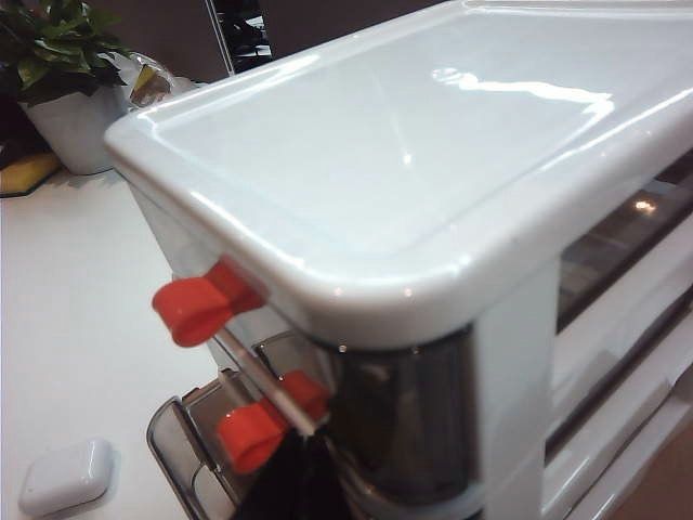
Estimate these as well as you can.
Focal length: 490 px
- the white earphone case located at column 65, row 477 left/right from fingers (mm): 182 to the left
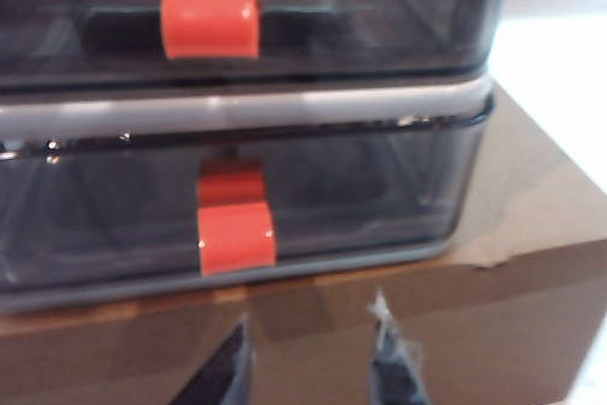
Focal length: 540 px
- the drawer located at column 237, row 67 left/right from fingers (mm): 19 to the left
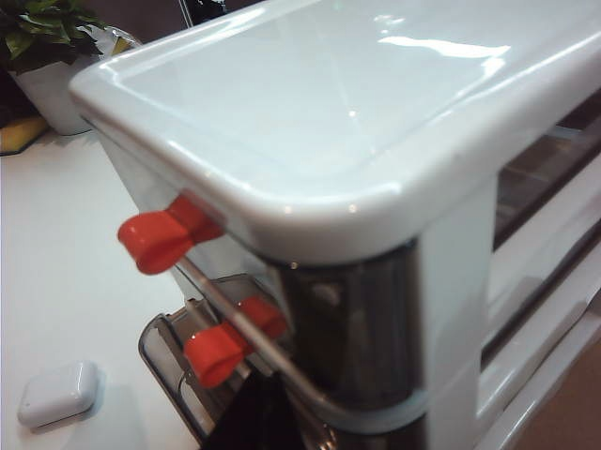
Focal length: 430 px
- the earphone case located at column 58, row 393 left/right from fingers (mm): 182 to the left
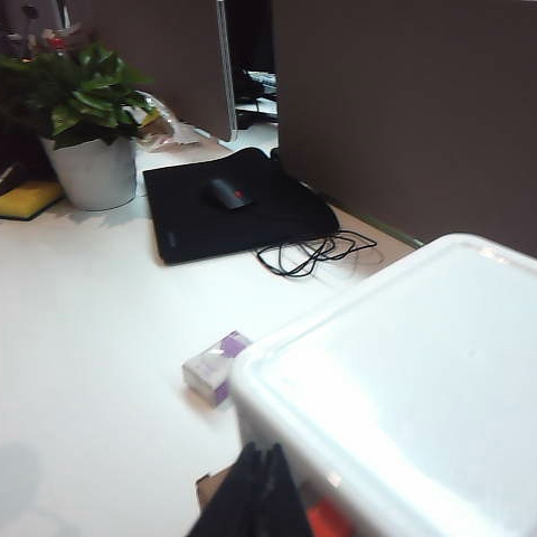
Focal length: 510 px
- the red handle located at column 324, row 519 left/right from fingers (mm): 12 to the right
